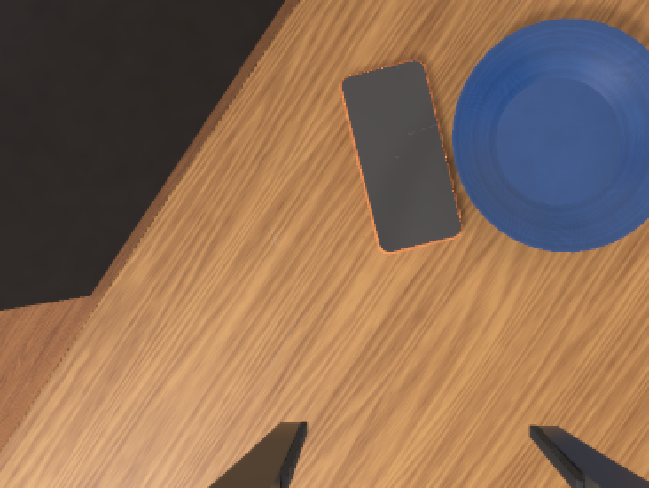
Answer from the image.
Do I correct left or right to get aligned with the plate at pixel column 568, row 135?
Right.
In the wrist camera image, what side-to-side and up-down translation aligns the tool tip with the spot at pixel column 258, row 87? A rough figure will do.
0.11 metres left and 0.20 metres up.
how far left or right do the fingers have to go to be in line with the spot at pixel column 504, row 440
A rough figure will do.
0.10 metres right.
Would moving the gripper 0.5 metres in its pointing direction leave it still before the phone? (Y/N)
N.
